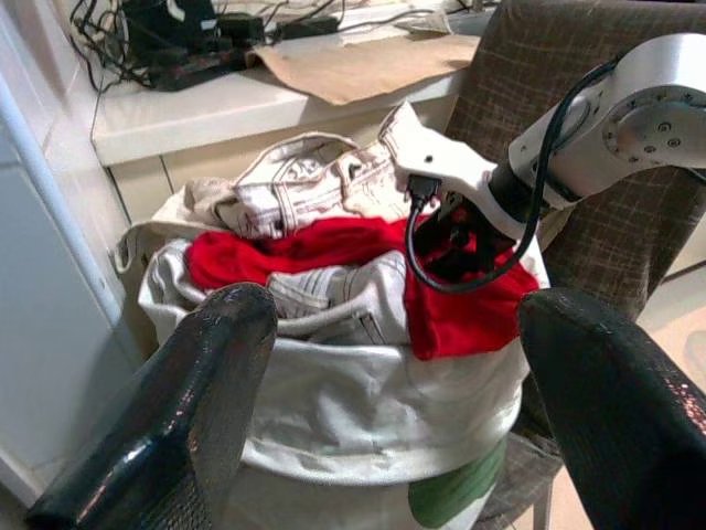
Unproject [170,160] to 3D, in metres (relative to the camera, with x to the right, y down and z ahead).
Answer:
(-0.237, -0.134, 0.567)

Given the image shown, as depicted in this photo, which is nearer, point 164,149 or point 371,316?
point 371,316

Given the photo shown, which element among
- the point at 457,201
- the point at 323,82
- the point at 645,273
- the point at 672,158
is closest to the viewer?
the point at 672,158

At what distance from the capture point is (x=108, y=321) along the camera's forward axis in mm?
391

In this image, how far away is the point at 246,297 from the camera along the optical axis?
0.089 metres

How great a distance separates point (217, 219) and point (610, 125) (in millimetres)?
328

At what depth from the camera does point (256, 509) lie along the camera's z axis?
37.0cm

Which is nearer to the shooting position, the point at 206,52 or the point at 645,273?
the point at 645,273

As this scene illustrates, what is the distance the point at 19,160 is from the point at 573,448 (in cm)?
35.8

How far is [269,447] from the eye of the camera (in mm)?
336

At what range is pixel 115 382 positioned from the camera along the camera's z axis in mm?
420

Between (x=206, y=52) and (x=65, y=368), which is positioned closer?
(x=65, y=368)

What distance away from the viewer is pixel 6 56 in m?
0.291

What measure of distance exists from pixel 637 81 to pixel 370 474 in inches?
12.08

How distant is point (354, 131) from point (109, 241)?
363 mm

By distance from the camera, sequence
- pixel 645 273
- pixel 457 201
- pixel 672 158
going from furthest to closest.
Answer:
pixel 645 273, pixel 457 201, pixel 672 158

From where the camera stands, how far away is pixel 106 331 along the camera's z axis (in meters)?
0.394

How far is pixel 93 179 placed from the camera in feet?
1.496

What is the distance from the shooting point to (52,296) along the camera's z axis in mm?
354

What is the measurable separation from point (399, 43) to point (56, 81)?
0.619 meters

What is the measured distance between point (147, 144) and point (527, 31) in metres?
0.490

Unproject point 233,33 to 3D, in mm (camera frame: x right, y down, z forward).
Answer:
(-219, -414, 791)

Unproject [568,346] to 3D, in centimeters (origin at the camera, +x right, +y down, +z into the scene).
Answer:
(3.8, 1.4, 8.0)
